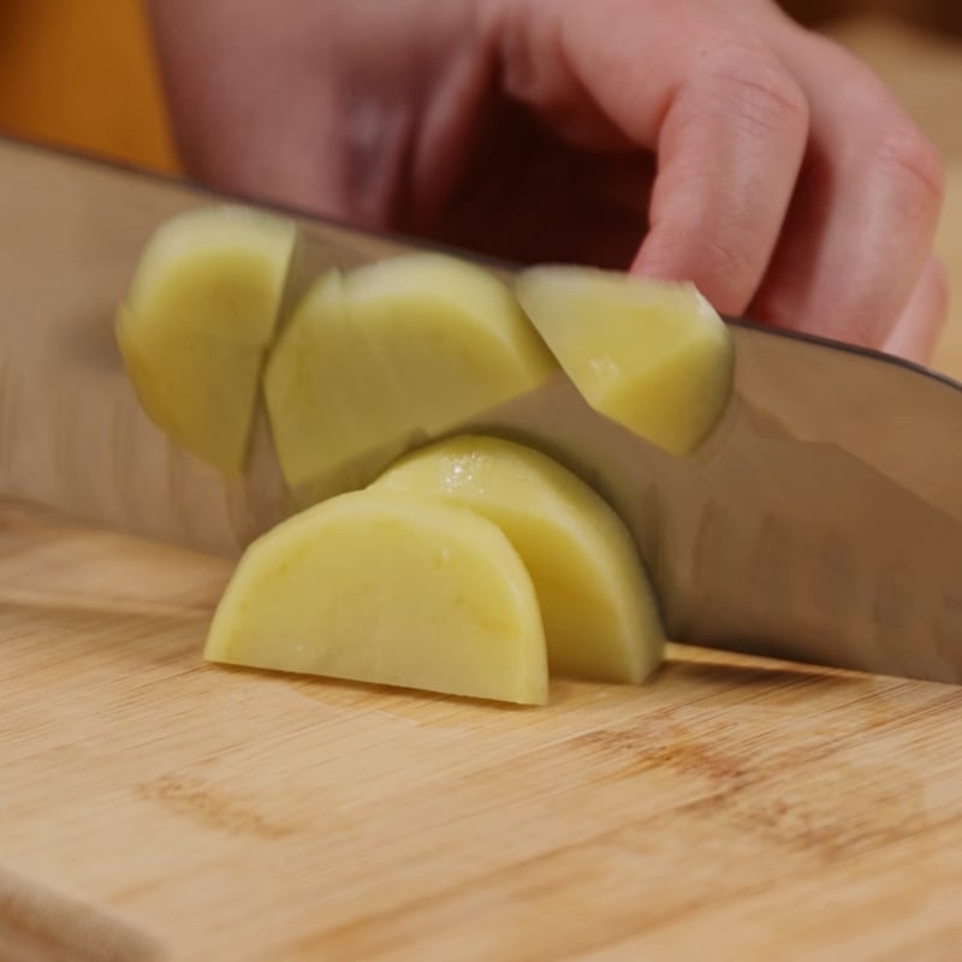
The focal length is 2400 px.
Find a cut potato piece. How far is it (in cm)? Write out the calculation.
Location: (387, 601)
Edge pixels: (229, 585), (539, 618)
Apparent span = sqrt((539 - 229)**2 + (618 - 585)**2) = 312 px
Actual span ~ 4.5 cm
Distance = focal length * actual span / apparent span = 2400 * 4.5 / 312 = 34.6 cm
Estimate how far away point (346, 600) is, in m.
0.347
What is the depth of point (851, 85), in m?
0.427
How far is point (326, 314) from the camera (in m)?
0.362
